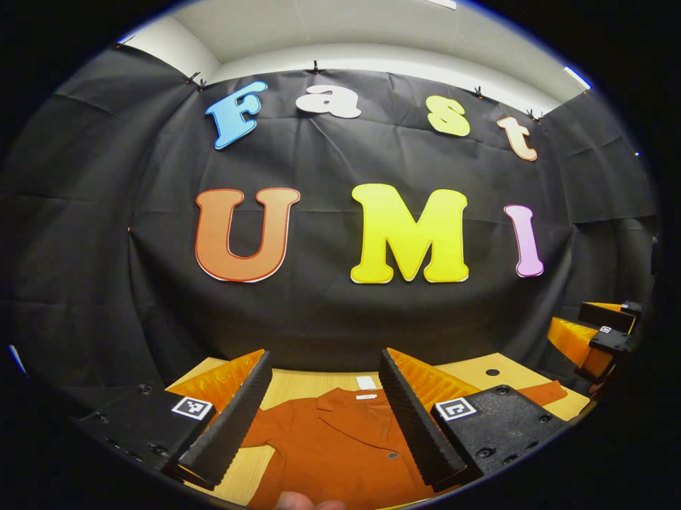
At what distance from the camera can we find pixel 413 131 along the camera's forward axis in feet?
2.070

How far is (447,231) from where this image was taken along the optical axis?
596 millimetres

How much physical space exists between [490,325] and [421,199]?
53.0cm

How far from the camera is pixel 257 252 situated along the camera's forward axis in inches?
23.40

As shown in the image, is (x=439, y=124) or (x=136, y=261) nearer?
(x=136, y=261)

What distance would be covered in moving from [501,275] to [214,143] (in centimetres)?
110.5

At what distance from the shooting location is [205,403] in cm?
5.8

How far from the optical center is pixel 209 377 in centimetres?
8.8

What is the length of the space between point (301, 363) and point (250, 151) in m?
0.794

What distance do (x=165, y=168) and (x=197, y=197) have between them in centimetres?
21.7

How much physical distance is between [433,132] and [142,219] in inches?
41.35

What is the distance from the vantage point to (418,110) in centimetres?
63.7

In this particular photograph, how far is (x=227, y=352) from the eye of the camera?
624 mm

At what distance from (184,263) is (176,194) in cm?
27.2

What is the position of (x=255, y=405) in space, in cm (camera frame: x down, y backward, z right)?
(9.4, -9.2, -4.6)

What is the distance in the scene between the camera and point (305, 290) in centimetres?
58.8

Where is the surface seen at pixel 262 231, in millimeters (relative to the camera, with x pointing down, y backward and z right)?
(-74, -604, -218)

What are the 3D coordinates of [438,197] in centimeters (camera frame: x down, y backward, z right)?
(-19.3, -60.4, 28.7)

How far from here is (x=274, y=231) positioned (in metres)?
0.601
